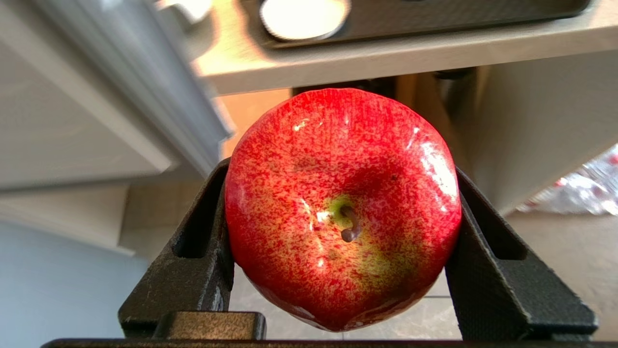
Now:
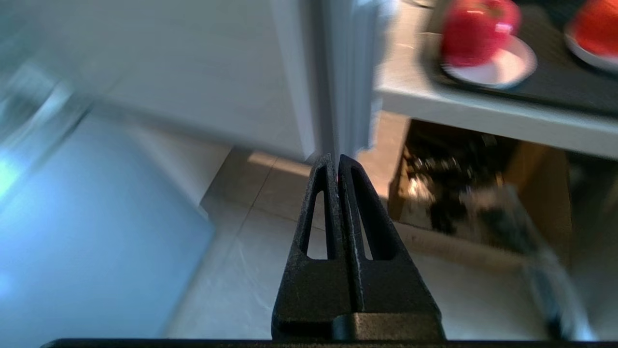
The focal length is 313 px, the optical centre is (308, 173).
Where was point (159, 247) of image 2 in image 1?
[83, 308]
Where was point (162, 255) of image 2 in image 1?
[91, 315]
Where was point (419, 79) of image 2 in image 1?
[253, 51]
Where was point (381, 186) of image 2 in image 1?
hidden
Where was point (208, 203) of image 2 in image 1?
[130, 240]
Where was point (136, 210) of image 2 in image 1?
[33, 282]
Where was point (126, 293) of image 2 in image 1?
out of view
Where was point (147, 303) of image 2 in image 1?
out of view
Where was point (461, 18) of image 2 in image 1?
out of view
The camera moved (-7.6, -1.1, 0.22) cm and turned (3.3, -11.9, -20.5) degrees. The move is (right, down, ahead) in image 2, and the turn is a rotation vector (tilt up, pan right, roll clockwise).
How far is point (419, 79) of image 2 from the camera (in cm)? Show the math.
In image 1: (253, 51)
Lens distortion: small
Corrected for the turn = (253, 51) rotated by (-3.3, 11.9, 20.5) degrees = (360, 71)
Shift in x = 360 - 419 = -59 px
Pixels from centre = 360 - 308 = 52 px
Depth = (focal length * move right - pixels from centre * move ahead) / shift = (313 * (-7.6) - 52 * 0.22) / (-59) = (-2378.8 - 11.44) / (-59) = -2390.24 / (-59) = 40.5 cm
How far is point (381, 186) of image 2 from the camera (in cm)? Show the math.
In image 1: hidden, so can't triangulate
Depth by eye: about 124.0 cm
